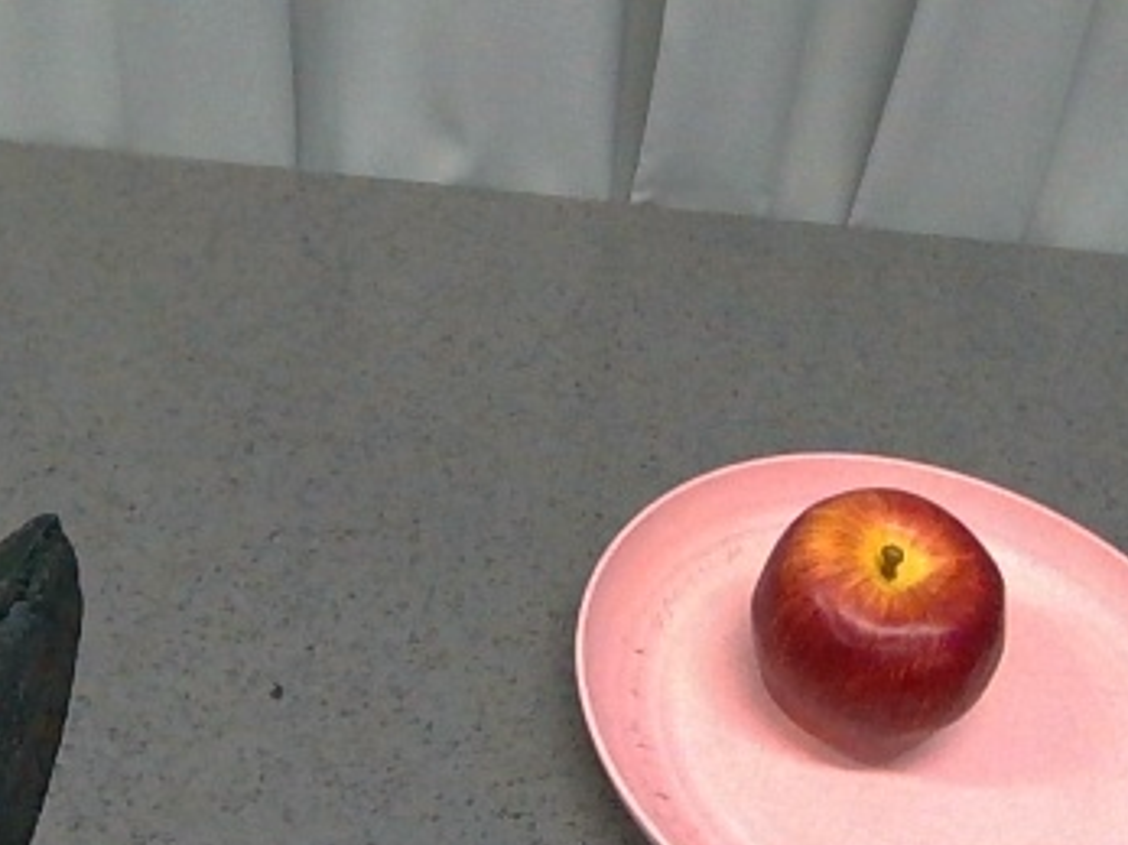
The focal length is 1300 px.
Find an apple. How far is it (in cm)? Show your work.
Pixel: (876, 602)
Endpoints: (819, 738), (935, 506)
Size in the image = sqrt((935 - 819)**2 + (738 - 506)**2) = 259 px
True size ~ 8.4 cm
Depth = focal length * true size / size in the image = 1300 * 8.4 / 259 = 42.2 cm
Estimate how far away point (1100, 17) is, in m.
0.677
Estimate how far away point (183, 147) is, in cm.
78.0
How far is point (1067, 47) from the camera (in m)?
0.672
